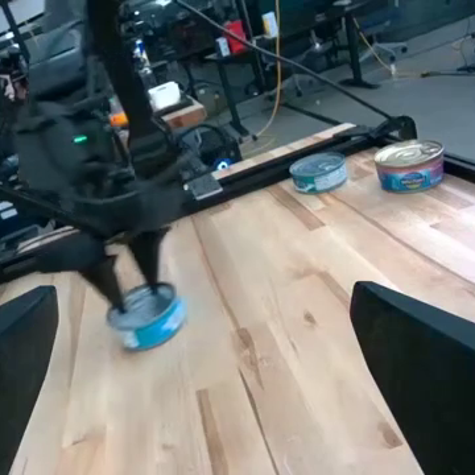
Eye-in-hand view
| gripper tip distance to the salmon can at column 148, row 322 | 35.5 cm |
